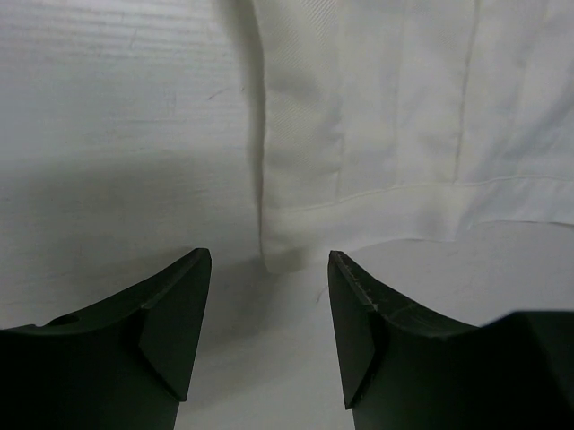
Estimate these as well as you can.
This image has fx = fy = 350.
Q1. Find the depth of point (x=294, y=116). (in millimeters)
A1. 163

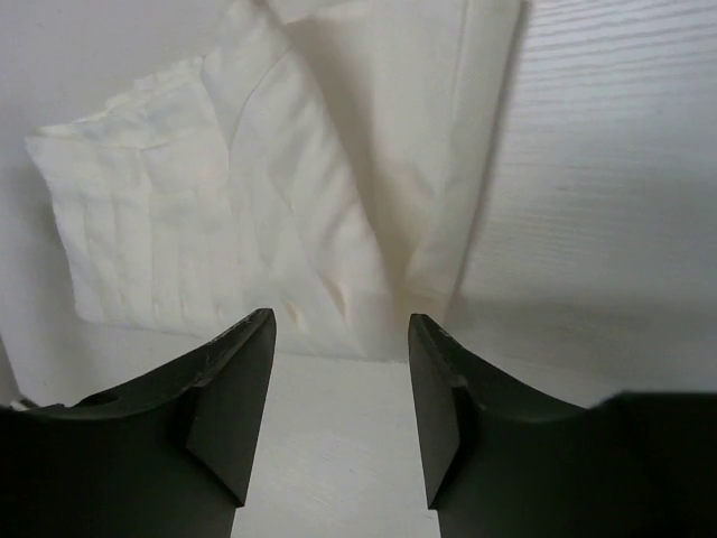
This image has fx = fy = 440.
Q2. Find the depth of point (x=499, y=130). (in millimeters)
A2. 198

